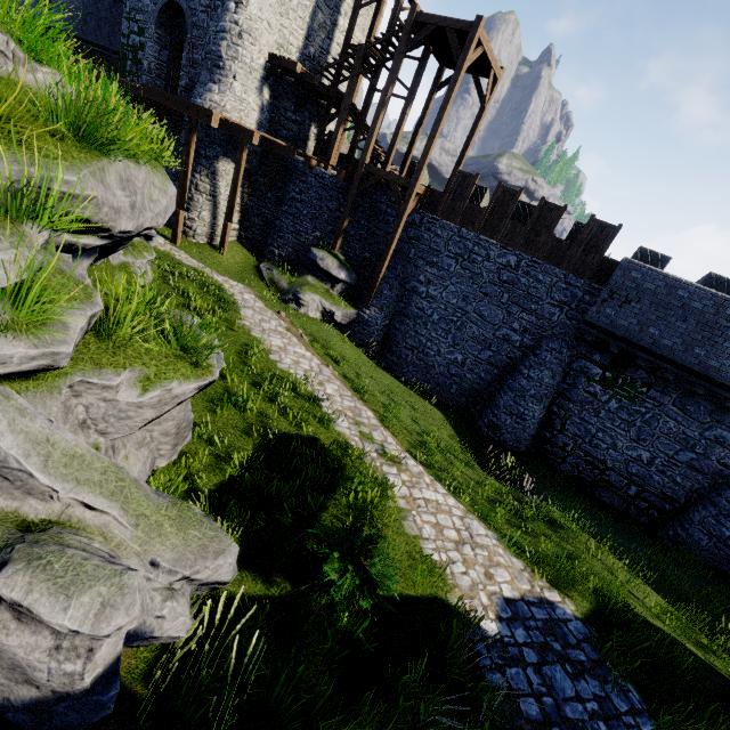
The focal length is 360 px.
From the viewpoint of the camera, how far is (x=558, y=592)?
283 inches

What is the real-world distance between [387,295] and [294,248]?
577 cm

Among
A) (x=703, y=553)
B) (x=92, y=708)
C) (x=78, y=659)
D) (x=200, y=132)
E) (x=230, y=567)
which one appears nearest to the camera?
(x=78, y=659)

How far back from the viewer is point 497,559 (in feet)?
24.0

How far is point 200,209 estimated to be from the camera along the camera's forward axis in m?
18.4

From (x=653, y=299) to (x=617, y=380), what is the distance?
3351 mm

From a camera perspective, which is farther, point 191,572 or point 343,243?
point 343,243

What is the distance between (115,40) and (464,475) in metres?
33.7

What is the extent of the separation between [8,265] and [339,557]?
4650 mm

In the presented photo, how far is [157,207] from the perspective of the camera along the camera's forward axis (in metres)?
6.49

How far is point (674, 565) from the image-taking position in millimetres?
11883

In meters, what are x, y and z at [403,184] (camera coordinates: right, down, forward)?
(1.73, -8.19, 16.53)

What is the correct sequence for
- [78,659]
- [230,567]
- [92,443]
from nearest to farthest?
1. [78,659]
2. [230,567]
3. [92,443]

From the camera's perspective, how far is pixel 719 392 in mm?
12898

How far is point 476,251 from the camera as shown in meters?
16.6

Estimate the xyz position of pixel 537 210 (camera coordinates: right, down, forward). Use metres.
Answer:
(7.09, -6.34, 14.98)

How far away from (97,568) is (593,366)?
669 inches

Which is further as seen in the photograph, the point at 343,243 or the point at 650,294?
the point at 343,243

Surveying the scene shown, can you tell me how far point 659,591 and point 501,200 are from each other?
14.4 m

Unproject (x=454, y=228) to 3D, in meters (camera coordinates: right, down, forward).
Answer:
(4.14, -6.31, 16.89)

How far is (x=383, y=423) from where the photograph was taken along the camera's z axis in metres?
11.7

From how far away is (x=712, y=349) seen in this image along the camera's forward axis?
501 inches

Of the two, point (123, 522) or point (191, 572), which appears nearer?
point (123, 522)
